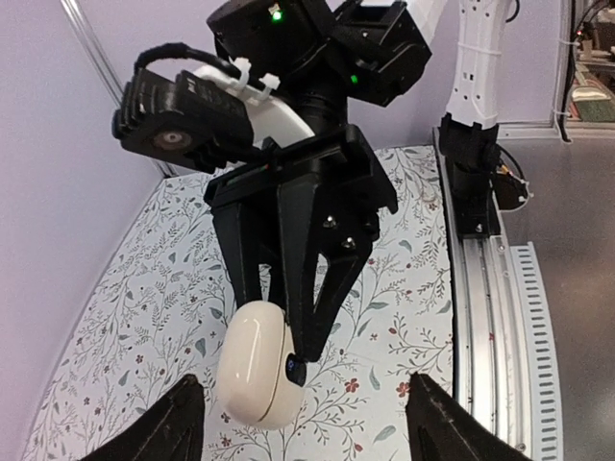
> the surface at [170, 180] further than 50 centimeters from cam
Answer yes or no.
yes
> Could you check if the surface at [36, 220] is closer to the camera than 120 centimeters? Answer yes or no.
yes
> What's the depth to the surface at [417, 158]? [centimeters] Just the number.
60.6
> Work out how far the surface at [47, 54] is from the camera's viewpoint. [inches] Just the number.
20.3
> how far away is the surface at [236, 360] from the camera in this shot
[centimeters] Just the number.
11.4
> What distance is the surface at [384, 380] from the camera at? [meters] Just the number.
0.354
